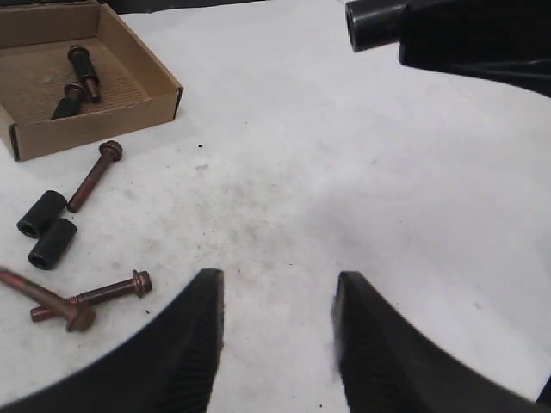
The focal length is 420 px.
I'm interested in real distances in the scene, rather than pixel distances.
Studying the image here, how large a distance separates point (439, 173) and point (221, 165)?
0.28 meters

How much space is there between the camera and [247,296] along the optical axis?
1.080 ft

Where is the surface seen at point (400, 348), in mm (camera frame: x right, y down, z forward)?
(23, 29, 79)

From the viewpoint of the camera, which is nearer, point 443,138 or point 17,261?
point 17,261

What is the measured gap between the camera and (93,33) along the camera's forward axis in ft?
1.58

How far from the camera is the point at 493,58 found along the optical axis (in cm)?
14.6

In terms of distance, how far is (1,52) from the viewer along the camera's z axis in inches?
16.68

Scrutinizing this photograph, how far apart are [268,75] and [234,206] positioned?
0.24m

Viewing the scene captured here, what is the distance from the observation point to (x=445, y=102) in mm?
668

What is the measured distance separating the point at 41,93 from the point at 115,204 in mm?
146

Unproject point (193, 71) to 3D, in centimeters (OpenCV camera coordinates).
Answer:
(-9.9, -13.9, 51.0)

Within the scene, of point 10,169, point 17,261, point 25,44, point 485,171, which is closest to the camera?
point 17,261

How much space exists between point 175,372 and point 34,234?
0.28 m

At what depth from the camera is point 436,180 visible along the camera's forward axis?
516 millimetres

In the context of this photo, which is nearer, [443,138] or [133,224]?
[133,224]

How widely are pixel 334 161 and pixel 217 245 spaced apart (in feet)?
0.61

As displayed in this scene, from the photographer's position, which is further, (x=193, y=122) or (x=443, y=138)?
(x=443, y=138)

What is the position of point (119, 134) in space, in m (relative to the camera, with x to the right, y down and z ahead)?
(-0.147, -0.050, 0.399)

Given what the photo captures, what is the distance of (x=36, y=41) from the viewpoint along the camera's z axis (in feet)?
1.46

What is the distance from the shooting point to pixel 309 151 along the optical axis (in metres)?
0.48

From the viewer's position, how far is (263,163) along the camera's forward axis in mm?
438

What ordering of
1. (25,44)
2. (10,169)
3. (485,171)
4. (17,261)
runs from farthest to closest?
(485,171) → (25,44) → (10,169) → (17,261)

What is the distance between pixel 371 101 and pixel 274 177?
242 millimetres
